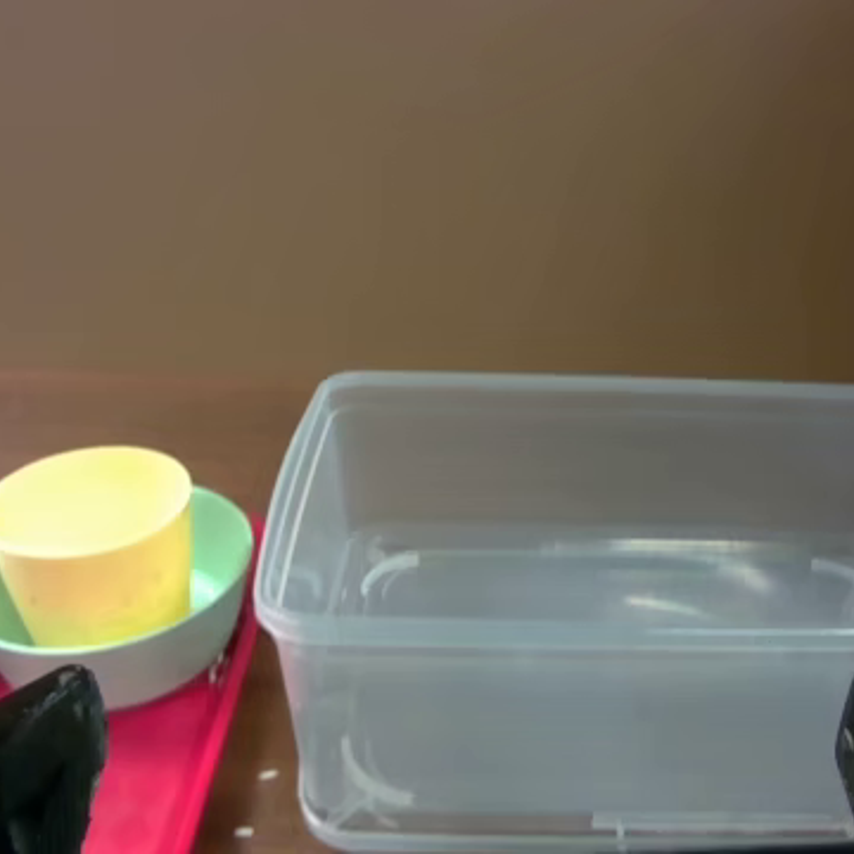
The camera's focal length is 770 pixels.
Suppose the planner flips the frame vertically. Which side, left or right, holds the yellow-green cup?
left
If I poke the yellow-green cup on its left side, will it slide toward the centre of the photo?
yes
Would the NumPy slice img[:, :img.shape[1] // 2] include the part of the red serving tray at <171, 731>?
yes
